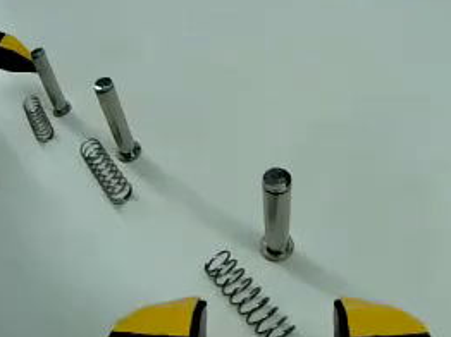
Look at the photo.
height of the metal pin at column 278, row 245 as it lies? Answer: 5.8 centimetres
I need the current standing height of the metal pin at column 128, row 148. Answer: 5.6 centimetres
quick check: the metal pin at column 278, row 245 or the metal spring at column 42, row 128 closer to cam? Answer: the metal pin
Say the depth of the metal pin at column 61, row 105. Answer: 25.1 centimetres
